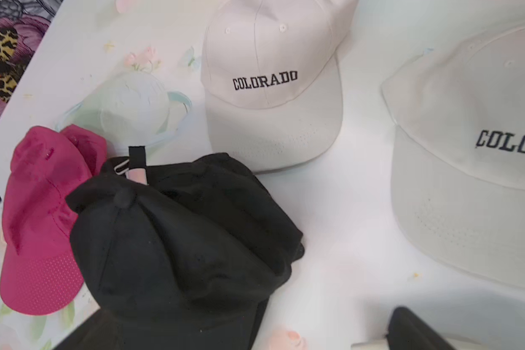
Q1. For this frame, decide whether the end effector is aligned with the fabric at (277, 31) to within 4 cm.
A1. No.

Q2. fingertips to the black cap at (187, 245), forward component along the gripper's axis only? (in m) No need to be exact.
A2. Roughly 0.10 m.

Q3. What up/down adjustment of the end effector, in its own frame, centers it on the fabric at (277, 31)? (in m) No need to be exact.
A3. Up by 0.06 m.

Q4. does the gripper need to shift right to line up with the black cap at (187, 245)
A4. No.

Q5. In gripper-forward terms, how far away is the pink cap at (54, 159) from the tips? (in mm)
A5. Roughly 264 mm.

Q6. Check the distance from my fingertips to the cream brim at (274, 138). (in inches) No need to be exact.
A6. Roughly 11 in.

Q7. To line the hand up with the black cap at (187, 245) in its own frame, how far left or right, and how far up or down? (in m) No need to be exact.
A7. Left by 0.05 m; down by 0.06 m.

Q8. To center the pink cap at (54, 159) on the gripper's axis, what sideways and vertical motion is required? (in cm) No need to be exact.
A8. Left by 26 cm; down by 8 cm.

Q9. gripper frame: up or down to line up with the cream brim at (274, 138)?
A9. Down.

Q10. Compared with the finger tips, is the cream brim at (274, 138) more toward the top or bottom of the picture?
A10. Top.

